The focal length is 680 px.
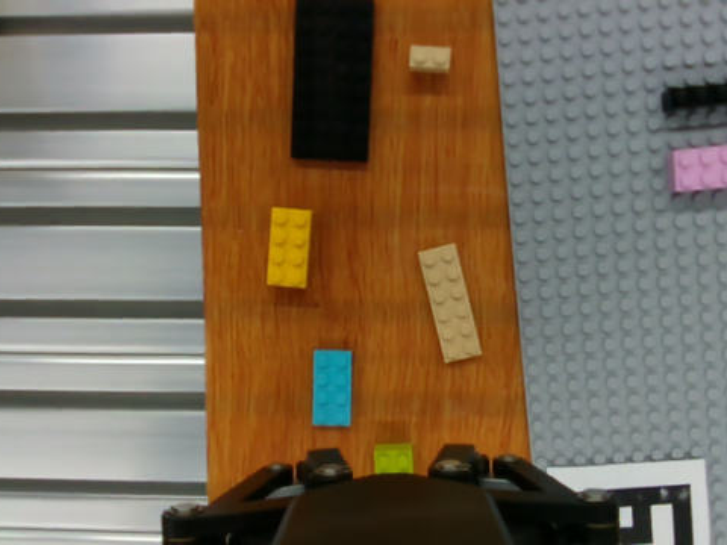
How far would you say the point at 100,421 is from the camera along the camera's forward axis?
307 millimetres

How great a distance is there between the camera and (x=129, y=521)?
0.309 m

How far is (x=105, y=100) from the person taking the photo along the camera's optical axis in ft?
0.972

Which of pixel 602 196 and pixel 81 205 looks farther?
pixel 81 205

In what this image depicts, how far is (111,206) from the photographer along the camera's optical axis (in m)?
0.300

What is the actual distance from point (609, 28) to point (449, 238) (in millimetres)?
106

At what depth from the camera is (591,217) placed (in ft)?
0.916

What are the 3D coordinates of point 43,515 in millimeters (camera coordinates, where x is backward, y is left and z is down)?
(-313, 143, 109)

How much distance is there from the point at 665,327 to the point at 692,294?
1.8 centimetres

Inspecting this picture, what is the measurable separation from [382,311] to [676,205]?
0.128m

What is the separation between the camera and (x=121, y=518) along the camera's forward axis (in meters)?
0.310

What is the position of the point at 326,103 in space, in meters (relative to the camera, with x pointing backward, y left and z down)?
(-0.282, 0.015, -0.069)

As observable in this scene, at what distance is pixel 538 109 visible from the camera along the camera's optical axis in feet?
0.912

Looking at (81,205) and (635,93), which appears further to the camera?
(81,205)

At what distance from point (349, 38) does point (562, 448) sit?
0.192 metres

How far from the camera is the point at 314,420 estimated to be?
291 millimetres

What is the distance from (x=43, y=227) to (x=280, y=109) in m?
0.115

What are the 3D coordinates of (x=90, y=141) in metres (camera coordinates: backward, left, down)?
(-0.298, 0.116, -0.056)

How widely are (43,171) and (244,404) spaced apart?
13.2 cm

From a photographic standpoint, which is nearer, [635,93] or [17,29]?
[635,93]

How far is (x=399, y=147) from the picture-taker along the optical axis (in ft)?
0.937
